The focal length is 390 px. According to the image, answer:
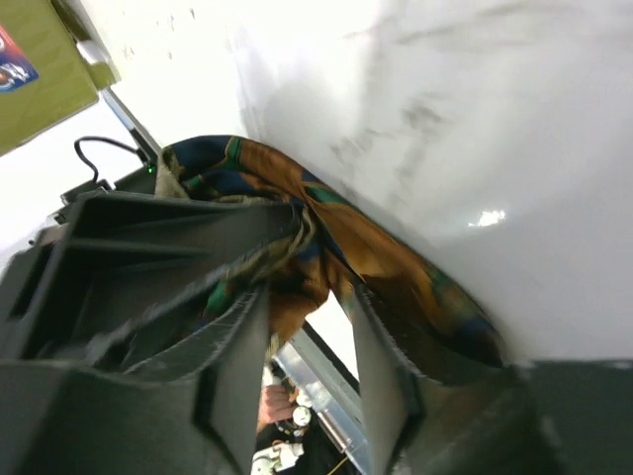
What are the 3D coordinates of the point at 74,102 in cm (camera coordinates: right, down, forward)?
(-26.6, -15.0, 42.4)

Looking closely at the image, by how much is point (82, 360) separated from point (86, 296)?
0.032 meters

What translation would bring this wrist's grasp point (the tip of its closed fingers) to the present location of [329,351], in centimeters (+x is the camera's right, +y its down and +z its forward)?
(1.4, 7.4, 17.2)

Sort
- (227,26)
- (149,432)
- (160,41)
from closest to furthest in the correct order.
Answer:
(149,432) → (227,26) → (160,41)

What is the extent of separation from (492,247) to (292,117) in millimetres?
75

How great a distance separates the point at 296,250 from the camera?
0.153 meters

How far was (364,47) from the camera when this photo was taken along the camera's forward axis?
0.261 feet

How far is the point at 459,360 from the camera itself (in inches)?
2.96

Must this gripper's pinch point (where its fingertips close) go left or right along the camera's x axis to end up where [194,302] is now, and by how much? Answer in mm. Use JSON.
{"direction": "left", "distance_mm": 39}

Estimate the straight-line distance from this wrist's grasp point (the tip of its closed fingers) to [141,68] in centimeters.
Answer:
23.2

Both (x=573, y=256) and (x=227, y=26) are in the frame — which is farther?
(x=227, y=26)

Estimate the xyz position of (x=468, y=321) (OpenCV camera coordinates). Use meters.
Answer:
(0.040, 0.022, 0.100)

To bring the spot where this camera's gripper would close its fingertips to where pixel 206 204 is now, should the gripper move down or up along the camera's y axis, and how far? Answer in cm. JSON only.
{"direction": "up", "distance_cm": 3.4}

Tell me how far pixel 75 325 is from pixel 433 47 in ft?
0.437

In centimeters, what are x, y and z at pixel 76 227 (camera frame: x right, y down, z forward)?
(-8.5, -0.4, 13.8)

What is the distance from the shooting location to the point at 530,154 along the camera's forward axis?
0.062m

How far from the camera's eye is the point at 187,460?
61 mm

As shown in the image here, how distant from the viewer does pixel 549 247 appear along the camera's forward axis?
0.070 m

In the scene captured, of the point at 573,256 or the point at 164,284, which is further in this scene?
the point at 164,284

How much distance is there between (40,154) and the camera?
71.8 centimetres

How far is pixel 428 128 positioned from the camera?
7.8 cm

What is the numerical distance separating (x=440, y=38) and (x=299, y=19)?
0.139 feet

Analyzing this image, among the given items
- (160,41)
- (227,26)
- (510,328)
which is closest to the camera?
(510,328)

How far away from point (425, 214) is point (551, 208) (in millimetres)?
34

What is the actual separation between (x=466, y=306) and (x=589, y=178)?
5.0 centimetres

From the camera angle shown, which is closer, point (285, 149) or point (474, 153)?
point (474, 153)

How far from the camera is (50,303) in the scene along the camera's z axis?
0.390 ft
